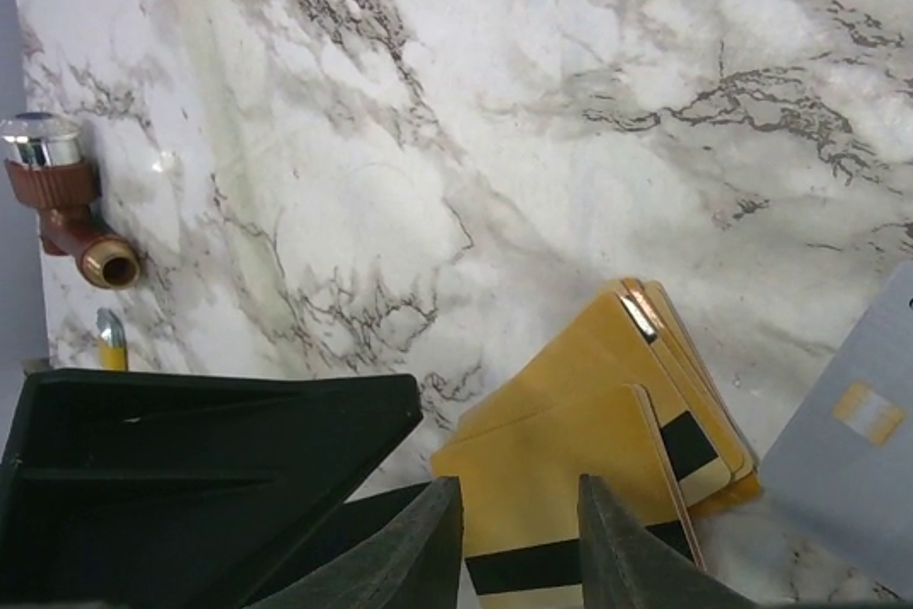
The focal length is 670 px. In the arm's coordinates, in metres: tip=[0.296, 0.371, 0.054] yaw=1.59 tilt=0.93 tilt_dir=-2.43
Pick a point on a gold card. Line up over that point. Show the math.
Gold card: at (519, 469)
Going straight down, the gripper lands at: (599, 459)
Error right in the image: about -0.028 m
Error up in the image: about -0.008 m
Image right, in the arm's axes = (cos(yaw), sin(yaw)) = (cos(1.59), sin(1.59)) = (-0.019, 1.000)
Image up, in the arm's axes = (-sin(yaw), cos(yaw)) = (-1.000, -0.019)
Move = error right * image right + error up * image up = -0.028 * (-0.019, 1.000) + (-0.008) * (-1.000, -0.019) = (0.009, -0.028) m
Goal = tip + move = (0.296, 0.371) + (0.009, -0.028) = (0.305, 0.343) m
Length of the move = sqrt(0.009^2 + (-0.028)^2) = 0.029 m
Lined up before moving (within 0.02 m)? 0.029 >= 0.02, so no
